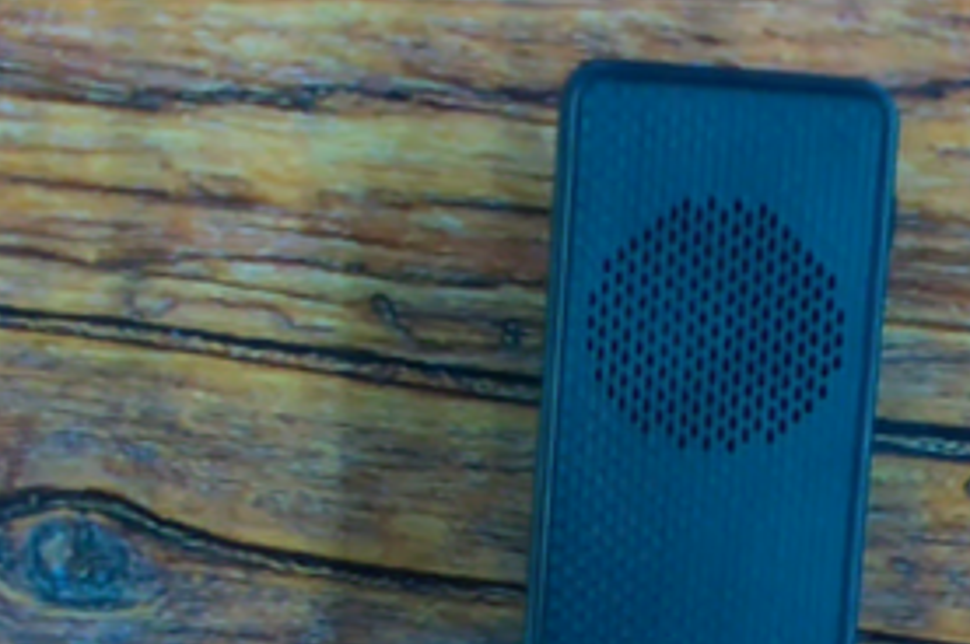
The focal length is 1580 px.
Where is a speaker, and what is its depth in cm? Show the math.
Pixel: (723, 162)
Edges: (541, 499), (862, 521)
Apparent size = √((862 - 541)² + (521 - 499)²) = 322 px
Actual size ≈ 5.7 cm
Depth = focal length · actual size / apparent size = 1580 · 5.7 / 322 = 28.0 cm
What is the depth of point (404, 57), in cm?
32.9
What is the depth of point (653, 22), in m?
0.33
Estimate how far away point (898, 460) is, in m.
0.34
